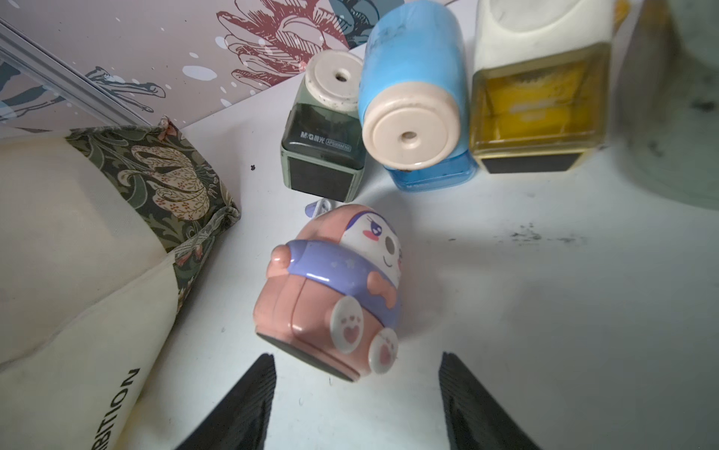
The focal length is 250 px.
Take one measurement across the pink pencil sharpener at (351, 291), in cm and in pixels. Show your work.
True size ≈ 6.3 cm
Endpoints: (268, 266), (399, 306)
Size in the image = √((399 - 268)² + (306 - 266)²) = 137 px
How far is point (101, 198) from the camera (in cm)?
18.0
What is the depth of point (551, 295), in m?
0.123
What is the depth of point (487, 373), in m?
0.122
